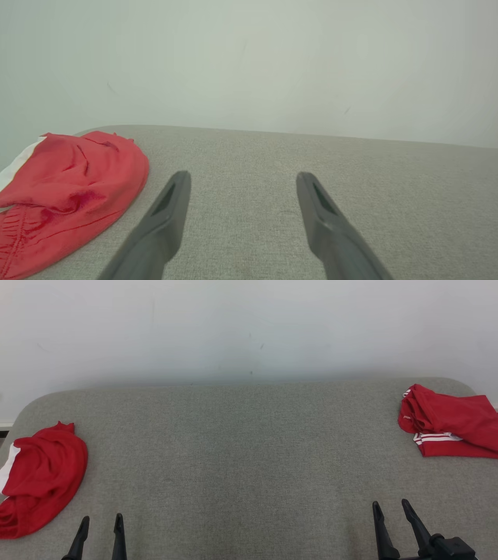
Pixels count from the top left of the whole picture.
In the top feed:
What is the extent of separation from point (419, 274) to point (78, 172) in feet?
1.147

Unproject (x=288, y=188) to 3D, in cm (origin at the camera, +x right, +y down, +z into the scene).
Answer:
(4.7, 5.9, 31.5)

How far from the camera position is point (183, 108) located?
666mm

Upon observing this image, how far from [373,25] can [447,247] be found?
0.511 m

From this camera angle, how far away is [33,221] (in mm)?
218

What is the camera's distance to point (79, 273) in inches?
7.83

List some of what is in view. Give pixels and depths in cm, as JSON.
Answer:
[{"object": "garment", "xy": [53, 203], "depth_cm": 21.7}]

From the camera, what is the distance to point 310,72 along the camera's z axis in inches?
25.41

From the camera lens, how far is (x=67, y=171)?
0.271 m

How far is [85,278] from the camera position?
0.641 ft

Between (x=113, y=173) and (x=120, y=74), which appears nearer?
(x=113, y=173)

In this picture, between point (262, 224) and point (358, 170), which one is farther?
point (358, 170)

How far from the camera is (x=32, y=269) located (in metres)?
0.190

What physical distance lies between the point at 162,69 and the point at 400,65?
0.554 metres

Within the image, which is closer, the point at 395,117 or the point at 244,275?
the point at 244,275

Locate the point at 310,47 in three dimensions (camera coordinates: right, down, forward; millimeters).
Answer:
(139, -206, 626)

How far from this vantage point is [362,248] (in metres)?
0.070

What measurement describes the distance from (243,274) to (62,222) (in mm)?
167
